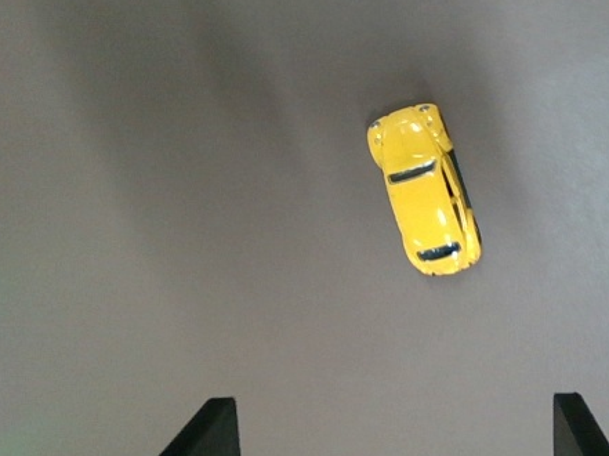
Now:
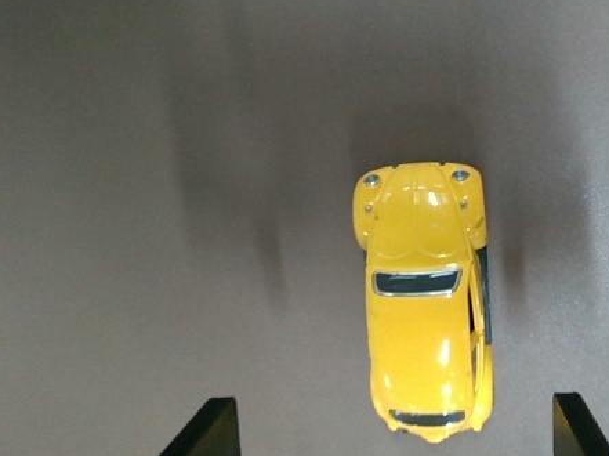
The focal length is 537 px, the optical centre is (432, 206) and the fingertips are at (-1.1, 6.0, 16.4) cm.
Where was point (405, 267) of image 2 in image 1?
[404, 167]
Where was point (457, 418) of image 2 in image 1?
[457, 247]
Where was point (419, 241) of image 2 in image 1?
[409, 150]
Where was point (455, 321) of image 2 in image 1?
[438, 188]
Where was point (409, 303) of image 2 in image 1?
[410, 184]
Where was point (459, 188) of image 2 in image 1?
[424, 115]
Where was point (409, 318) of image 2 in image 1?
[412, 192]
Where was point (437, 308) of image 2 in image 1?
[426, 183]
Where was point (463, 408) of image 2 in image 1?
[457, 240]
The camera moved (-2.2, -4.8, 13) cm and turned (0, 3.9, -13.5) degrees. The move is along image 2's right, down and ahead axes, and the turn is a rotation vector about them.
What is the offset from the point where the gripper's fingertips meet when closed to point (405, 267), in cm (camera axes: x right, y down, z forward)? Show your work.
Same point in image 1: (404, 167)
Lens distortion: small
Corrected for the turn = (404, 167) rotated by (0, -3.9, 13.5) degrees = (377, 157)
Disparity in y = 157 - 267 = -110 px
Pixels from centre = 157 - 206 = -49 px
Depth = (focal length * move down - pixels from centre * move ahead) / disparity = (537 * (-4.8) - (-49) * 13) / (-110) = (-2577.6 - (-637)) / (-110) = -1940.6 / (-110) = 17.6 cm
Right of the camera = (x - centre x) * depth / focal length = (405 - 432) * 17.6 / 537 = -0.9 cm
Down from the camera = (y - centre y) * depth / focal length = (267 - 206) * 17.6 / 537 = 2.0 cm
Offset = (right, down, depth) - fingertips = (-0.9, 2.0, 17.6) - (-1.1, 6.0, 16.4) = (0.2, -4.0, 1.2) cm
Between the fingers? no
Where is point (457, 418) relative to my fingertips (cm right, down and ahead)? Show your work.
Same point in image 1: (457, 247)
Lens distortion: small
Corrected for the turn = (457, 247) rotated by (0, -3.9, 13.5) degrees = (411, 247)
Disparity in y = 247 - 418 = -171 px
Pixels from centre = 247 - 206 = 41 px
Depth = (focal length * move down - pixels from centre * move ahead) / disparity = (537 * (-4.8) - 41 * 13) / (-171) = (-2577.6 - 533) / (-171) = -3110.6 / (-171) = 18.2 cm
Right of the camera = (x - centre x) * depth / focal length = (457 - 432) * 18.2 / 537 = 0.8 cm
Down from the camera = (y - centre y) * depth / focal length = (418 - 206) * 18.2 / 537 = 7.2 cm
Offset = (right, down, depth) - fingertips = (0.8, 7.2, 18.2) - (-1.1, 6.0, 16.4) = (1.9, 1.2, 1.8) cm
Between the fingers? no
